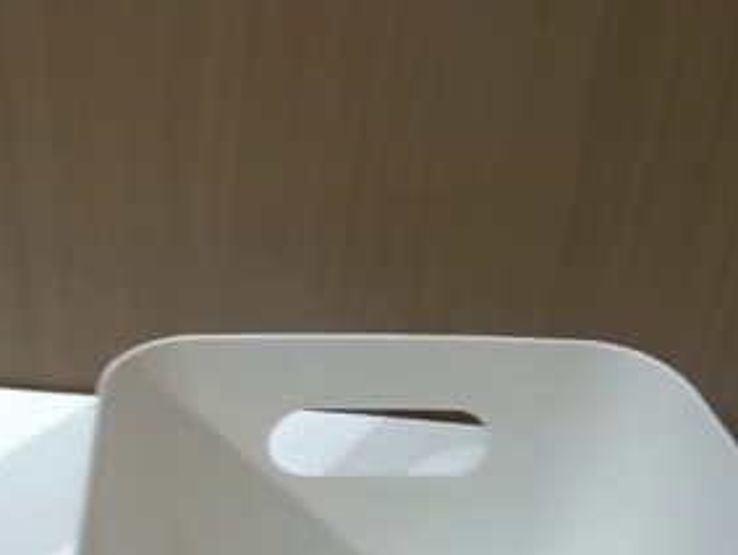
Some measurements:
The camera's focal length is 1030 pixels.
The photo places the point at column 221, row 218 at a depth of 44.6 cm.
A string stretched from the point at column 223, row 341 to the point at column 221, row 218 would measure 12.4 cm.
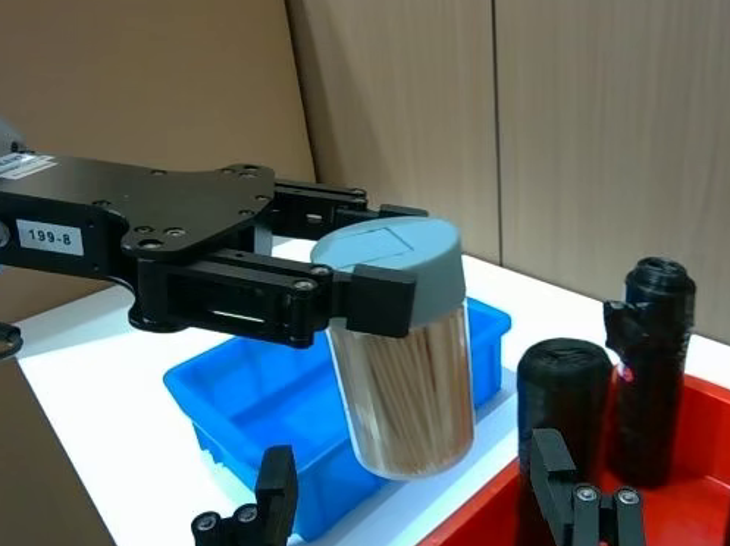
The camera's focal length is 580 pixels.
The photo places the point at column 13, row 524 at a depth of 82.5 cm.
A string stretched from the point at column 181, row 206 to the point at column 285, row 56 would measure 75.6 cm.
